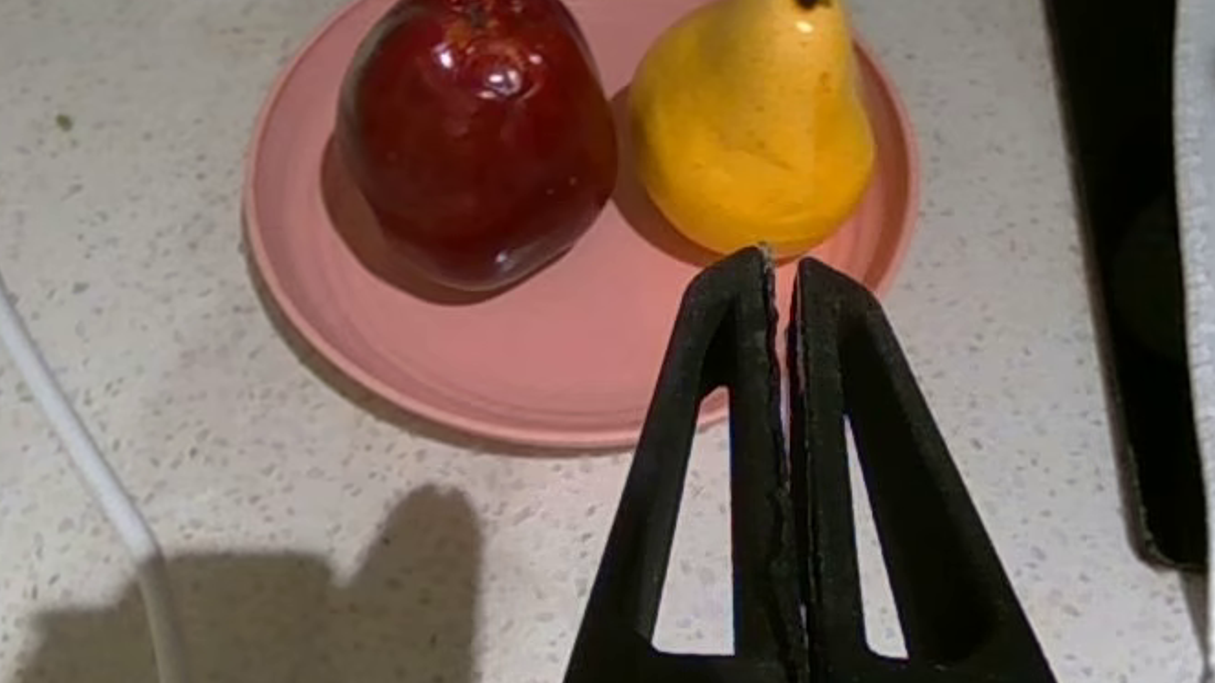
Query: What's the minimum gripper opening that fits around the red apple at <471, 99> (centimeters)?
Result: 7.6 cm
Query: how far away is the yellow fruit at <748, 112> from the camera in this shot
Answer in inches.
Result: 12.2 in
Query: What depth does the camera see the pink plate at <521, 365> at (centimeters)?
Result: 33.8 cm
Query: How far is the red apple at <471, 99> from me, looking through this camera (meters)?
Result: 0.288 m
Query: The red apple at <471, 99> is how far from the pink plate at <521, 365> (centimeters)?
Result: 8.2 cm
